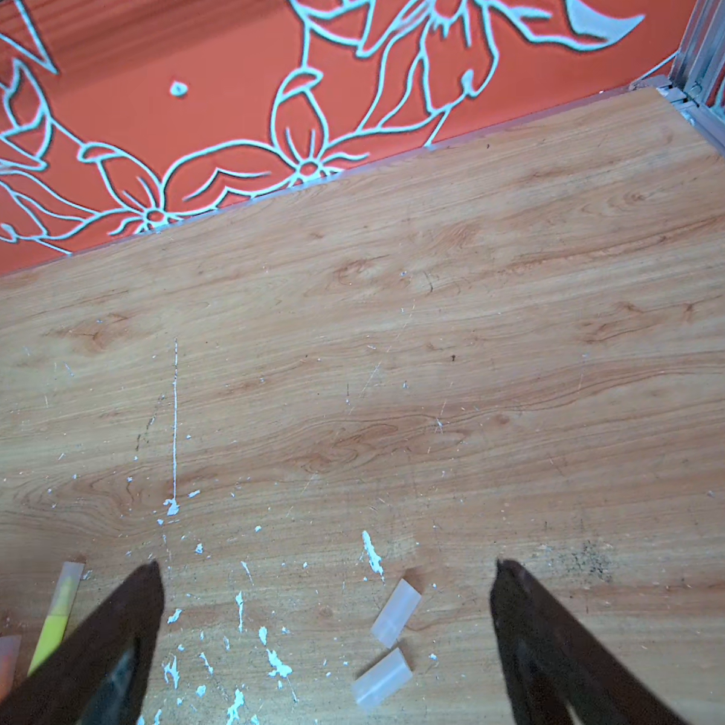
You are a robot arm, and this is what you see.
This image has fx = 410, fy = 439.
the yellow pen at (65, 597) horizontal side vs hand = left
the yellow pen at (65, 597) height off gripper centerline, wrist view = down: 225 millimetres
